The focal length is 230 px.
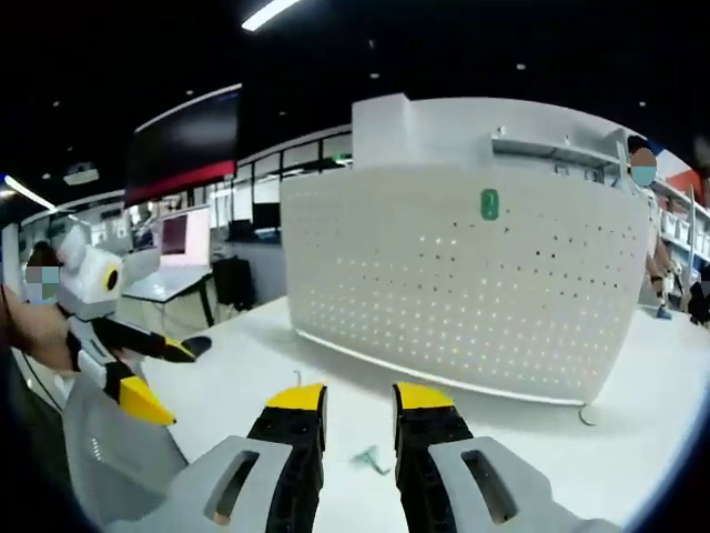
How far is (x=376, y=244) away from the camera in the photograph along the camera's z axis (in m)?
0.394

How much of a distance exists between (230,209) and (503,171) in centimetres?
616.3

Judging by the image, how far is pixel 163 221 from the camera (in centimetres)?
73.3

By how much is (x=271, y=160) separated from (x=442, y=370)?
206.34 inches

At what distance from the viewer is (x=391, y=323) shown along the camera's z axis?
1.366ft

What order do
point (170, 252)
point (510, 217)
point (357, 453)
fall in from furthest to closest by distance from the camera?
1. point (170, 252)
2. point (510, 217)
3. point (357, 453)

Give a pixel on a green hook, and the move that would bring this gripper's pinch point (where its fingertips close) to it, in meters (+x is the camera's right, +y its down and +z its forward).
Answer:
(366,458), offset (-0.002, 0.185, 0.113)

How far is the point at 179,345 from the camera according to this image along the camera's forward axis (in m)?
0.220

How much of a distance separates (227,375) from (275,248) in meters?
1.988

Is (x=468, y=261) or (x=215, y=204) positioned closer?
(x=468, y=261)

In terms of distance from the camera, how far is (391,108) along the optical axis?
7.667 feet

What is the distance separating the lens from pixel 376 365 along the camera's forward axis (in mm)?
449

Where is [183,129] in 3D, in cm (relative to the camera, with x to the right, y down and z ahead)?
(-60.4, -50.1, 51.7)

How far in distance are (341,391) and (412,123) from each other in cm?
298.1

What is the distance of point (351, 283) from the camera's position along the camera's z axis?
443 mm

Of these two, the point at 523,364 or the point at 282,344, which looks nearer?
the point at 523,364

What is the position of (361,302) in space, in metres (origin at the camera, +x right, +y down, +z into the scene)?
(0.003, 0.052, 0.441)

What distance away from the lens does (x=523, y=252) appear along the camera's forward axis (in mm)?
271
